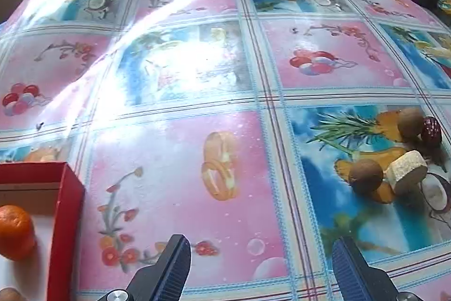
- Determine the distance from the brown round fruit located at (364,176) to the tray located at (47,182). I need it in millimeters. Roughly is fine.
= 213
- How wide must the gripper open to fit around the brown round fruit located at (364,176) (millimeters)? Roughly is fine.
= 22
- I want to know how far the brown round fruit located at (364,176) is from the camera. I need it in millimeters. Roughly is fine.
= 170
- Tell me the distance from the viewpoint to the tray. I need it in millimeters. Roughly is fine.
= 164
